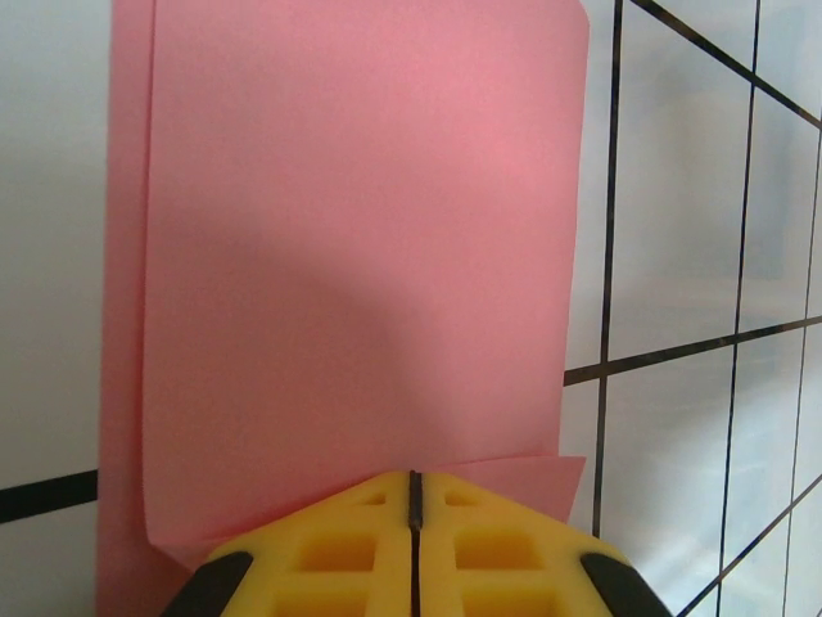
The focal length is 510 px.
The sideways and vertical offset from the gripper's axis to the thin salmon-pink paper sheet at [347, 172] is 12 mm left and 56 mm up.
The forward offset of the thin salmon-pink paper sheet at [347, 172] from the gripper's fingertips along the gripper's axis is 16 mm.
